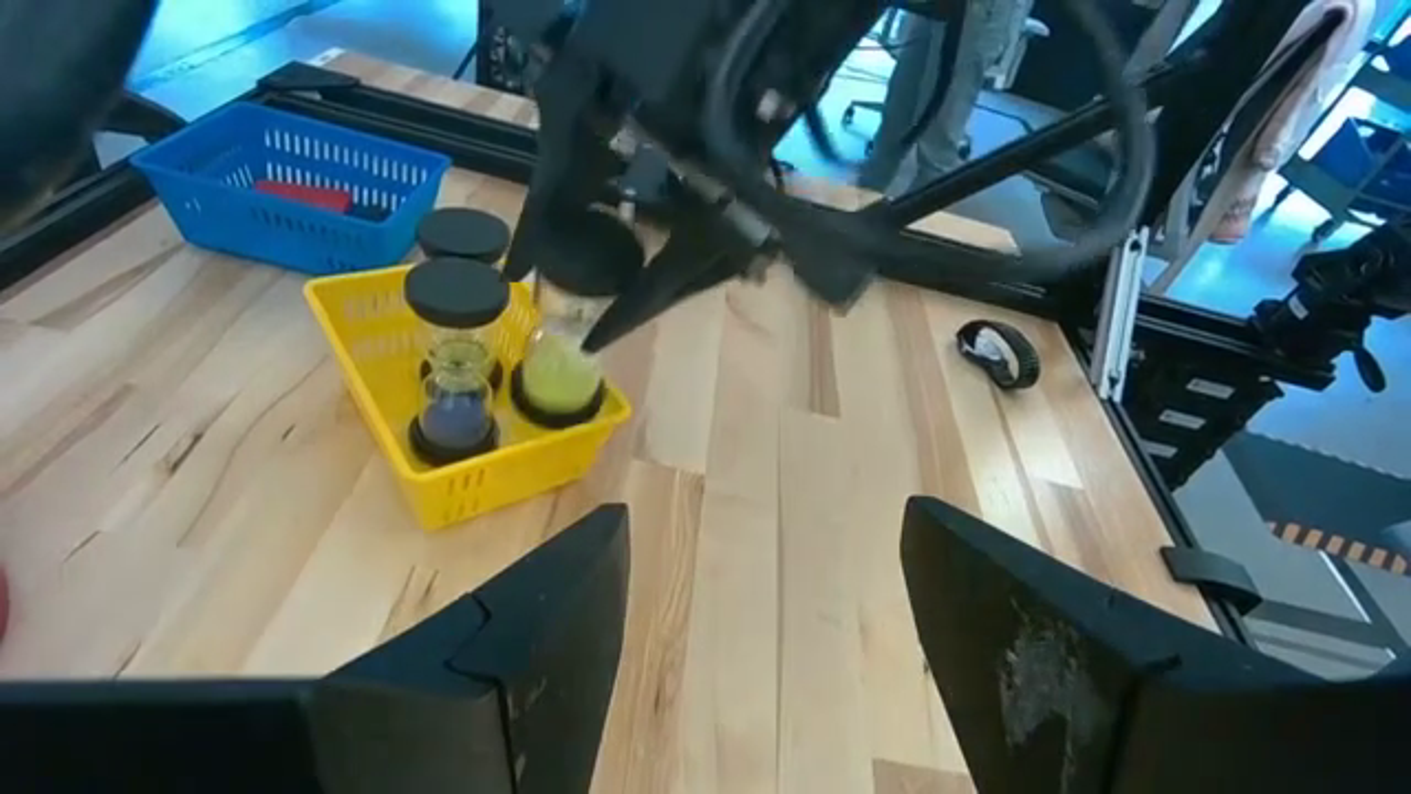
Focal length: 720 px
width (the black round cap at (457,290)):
0.044 meters
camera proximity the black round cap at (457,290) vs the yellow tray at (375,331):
the black round cap
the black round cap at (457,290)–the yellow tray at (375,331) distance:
0.104 meters
